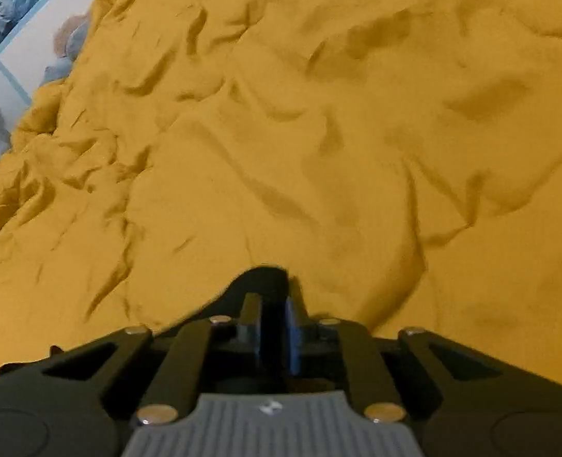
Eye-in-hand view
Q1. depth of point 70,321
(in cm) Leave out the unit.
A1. 33.0

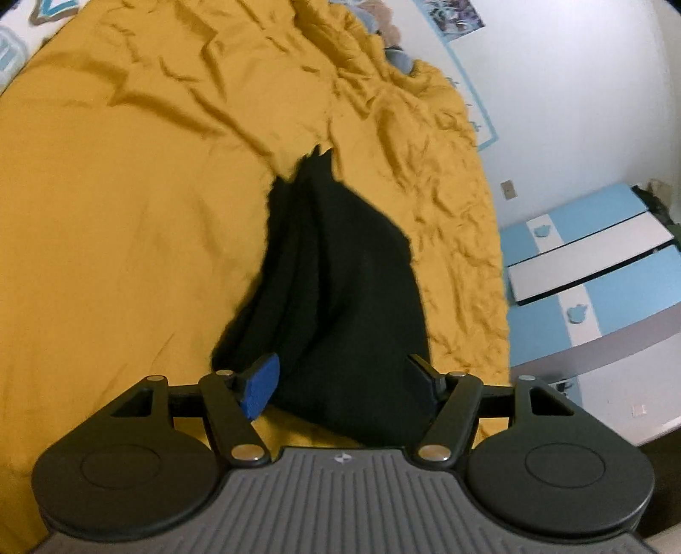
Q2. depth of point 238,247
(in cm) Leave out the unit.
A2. 22.8

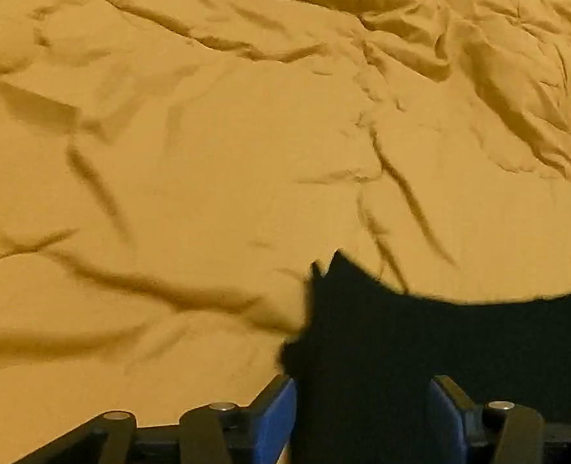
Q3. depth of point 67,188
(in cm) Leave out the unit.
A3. 29.0

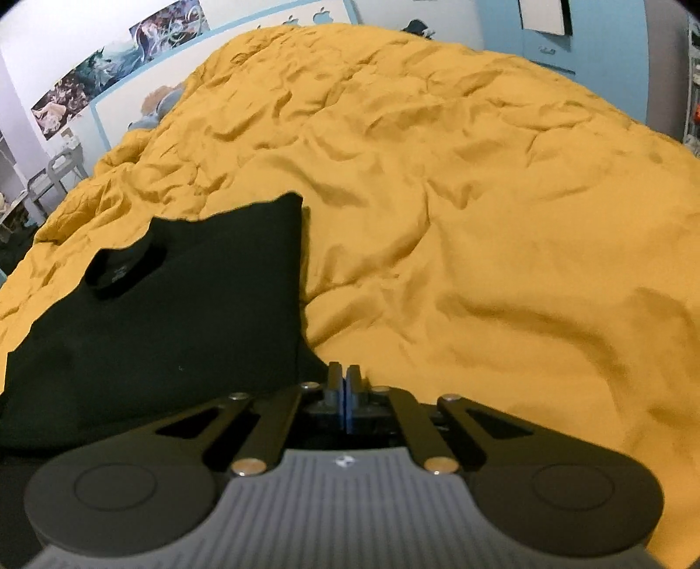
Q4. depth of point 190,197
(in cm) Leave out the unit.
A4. 45.3

